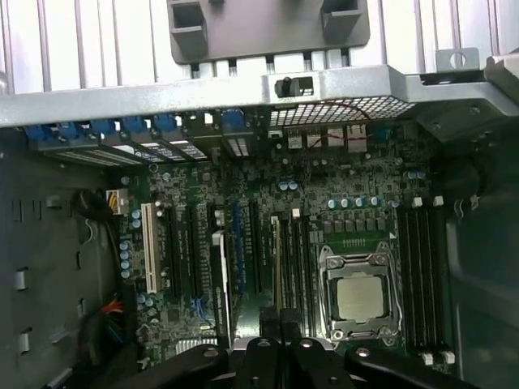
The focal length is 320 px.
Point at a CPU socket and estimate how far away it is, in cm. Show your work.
Position in the image: (358, 296)
Opposite edges: (357, 254), (362, 338)
Apparent size = √((362 - 357)² + (338 - 254)²) = 84 px
True size ≈ 8.2 cm
Distance from the camera = focal length × true size / apparent size = 320 × 8.2 / 84 = 31.2 cm
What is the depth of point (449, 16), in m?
0.336
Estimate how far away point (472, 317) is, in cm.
28.5
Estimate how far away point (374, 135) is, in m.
0.308
